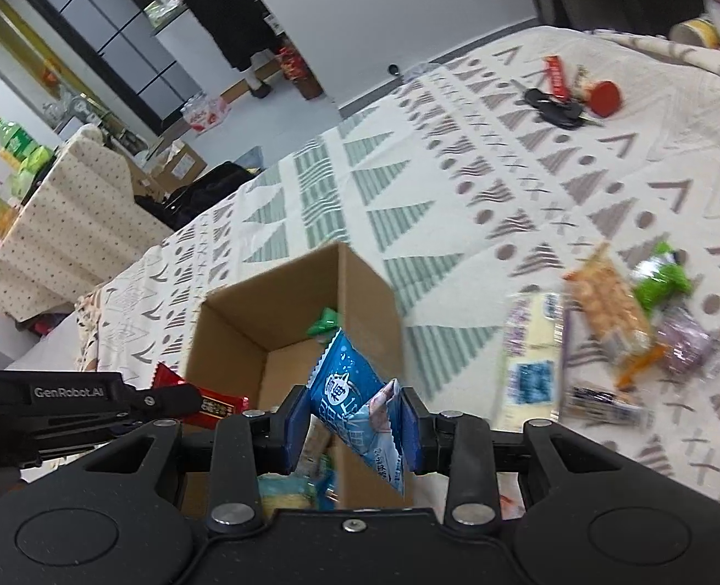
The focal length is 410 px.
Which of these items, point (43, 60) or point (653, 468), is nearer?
point (653, 468)

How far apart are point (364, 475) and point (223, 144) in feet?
7.274

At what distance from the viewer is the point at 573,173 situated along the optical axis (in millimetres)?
338

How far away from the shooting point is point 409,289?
366 mm

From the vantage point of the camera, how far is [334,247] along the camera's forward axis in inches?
11.79

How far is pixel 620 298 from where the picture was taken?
9.13 inches

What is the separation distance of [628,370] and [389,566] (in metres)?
0.245

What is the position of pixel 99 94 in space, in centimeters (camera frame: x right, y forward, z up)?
(-210.9, 255.5, 162.2)

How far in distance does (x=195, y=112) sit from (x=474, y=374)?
258.4cm

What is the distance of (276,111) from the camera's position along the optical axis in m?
1.948

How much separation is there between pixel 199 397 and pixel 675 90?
0.492 m

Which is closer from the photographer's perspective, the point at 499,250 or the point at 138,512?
the point at 138,512

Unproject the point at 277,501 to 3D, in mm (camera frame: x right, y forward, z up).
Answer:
(-62, 275, -157)

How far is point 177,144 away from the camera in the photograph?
1946mm

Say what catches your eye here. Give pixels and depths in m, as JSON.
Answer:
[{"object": "loose snacks", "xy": [612, 320], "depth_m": 0.233}, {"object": "blue packet", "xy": [353, 390], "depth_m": 0.136}]

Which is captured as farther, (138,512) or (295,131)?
(295,131)

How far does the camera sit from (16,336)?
4.169 ft

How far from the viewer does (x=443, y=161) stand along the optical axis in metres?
0.432
